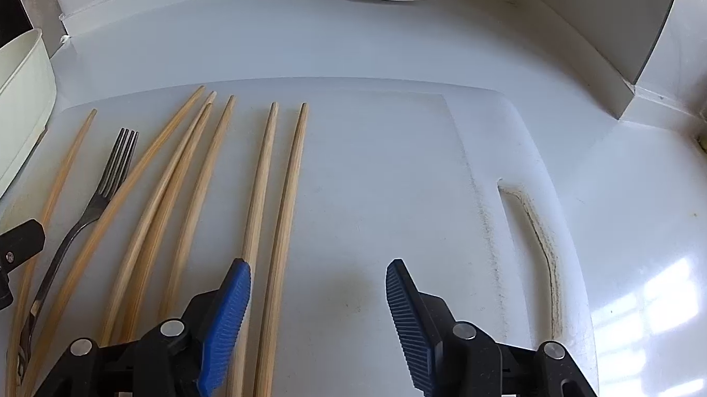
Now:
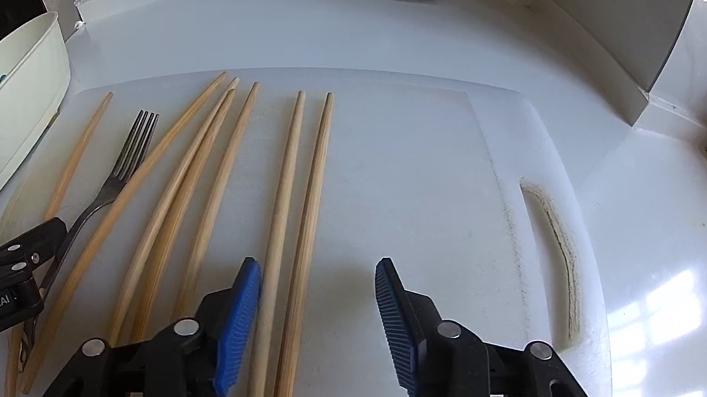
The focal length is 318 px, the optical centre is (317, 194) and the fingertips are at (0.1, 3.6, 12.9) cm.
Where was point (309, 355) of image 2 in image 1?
[287, 360]
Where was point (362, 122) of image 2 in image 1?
[336, 131]
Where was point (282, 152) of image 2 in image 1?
[255, 165]
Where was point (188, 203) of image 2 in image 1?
[168, 218]
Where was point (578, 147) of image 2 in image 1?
[561, 144]
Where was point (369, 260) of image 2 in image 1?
[342, 267]
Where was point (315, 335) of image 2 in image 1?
[292, 340]
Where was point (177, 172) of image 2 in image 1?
[158, 187]
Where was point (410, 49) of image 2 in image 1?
[388, 53]
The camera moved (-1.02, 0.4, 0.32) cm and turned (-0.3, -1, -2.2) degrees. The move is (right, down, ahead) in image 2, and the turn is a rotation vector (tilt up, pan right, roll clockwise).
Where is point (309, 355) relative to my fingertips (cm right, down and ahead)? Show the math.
Same point in image 1: (287, 360)
Lens distortion: too large to triangulate
Estimated depth ≈ 11.1 cm
Right of the camera ≈ -0.3 cm
Down from the camera ≈ 6.2 cm
Offset = (right, down, depth) - fingertips = (-0.3, 6.2, 11.1) - (0.1, 3.6, 12.9) = (-0.4, 2.6, -1.8) cm
Between the fingers? no
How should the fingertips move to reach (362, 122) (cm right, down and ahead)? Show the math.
Same point in image 1: (336, 131)
Lens distortion: small
Without the rotation = (336, 131) rotated by (0.3, 1, 2.2) degrees = (344, 130)
Disparity in x = 344 - 362 = -18 px
Pixels from centre = 344 - 317 = 27 px
Depth = (focal length × move right - pixels from centre × move ahead) / disparity = (318 × (-1.02) - 27 × 0.32) / (-18) = (-324.36 - 8.64) / (-18) = -333 / (-18) = 18.5 cm
Right of the camera = (x - centre x) × depth / focal length = (362 - 317) × 18.5 / 318 = 2.6 cm
Down from the camera = (y - centre y) × depth / focal length = (122 - 194) × 18.5 / 318 = -4.2 cm
Offset = (right, down, depth) - fingertips = (2.6, -4.2, 18.5) - (0.1, 3.6, 12.9) = (2.5, -7.8, 5.6) cm
Between the fingers? no
